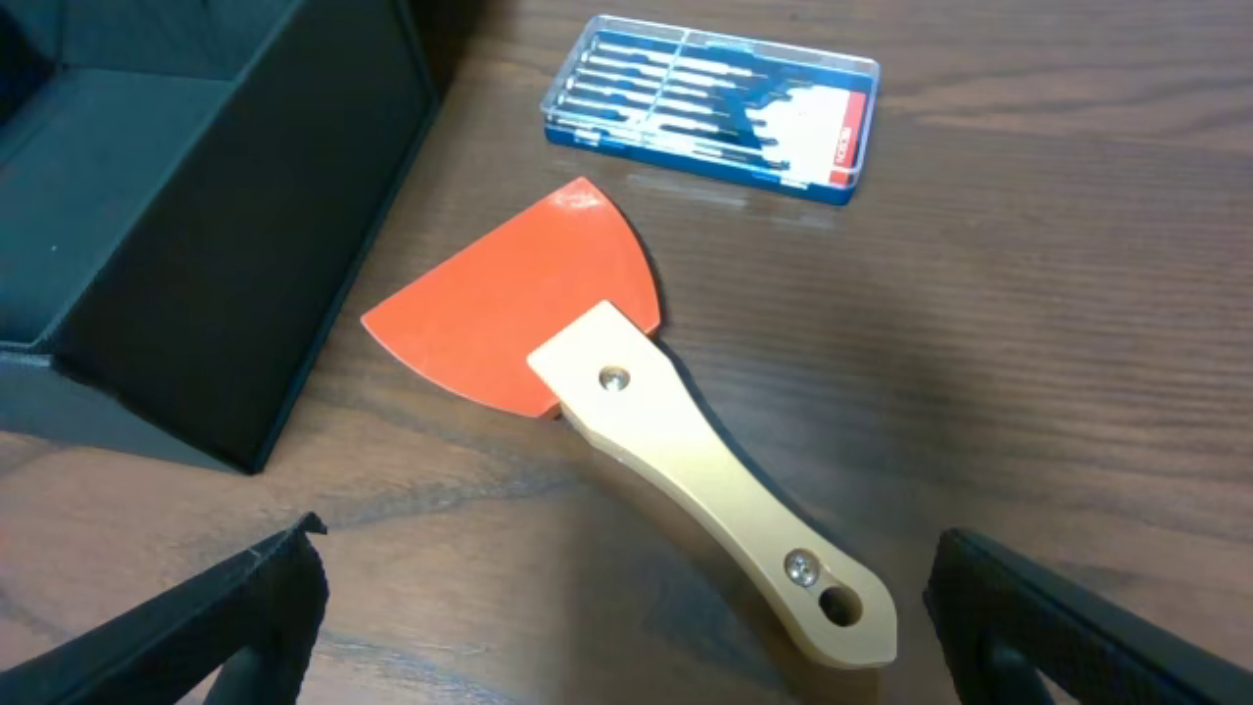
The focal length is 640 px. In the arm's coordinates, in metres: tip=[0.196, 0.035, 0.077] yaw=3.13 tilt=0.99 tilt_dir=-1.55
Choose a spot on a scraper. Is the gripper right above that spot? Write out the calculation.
Scraper: at (523, 324)
Going straight down, the gripper lands at: (635, 654)
Error right in the image ~ -0.038 m
Error up in the image ~ 0.102 m
Image right, in the arm's axes = (cos(yaw), sin(yaw)) = (cos(3.13), sin(3.13)) = (-1.000, 0.012)
Image up, in the arm's axes = (-sin(yaw), cos(yaw)) = (-0.012, -1.000)
Move = error right * image right + error up * image up = -0.038 * (-1.000, 0.012) + 0.102 * (-0.012, -1.000) = (0.037, -0.102) m
New position = tip + move = (0.196, 0.035) + (0.037, -0.102) = (0.233, -0.067) m
Length of the move = sqrt(0.037**2 + (-0.102)**2) = 0.109 m
Lined up (within 0.02 m)? 0.109 >= 0.02, so no
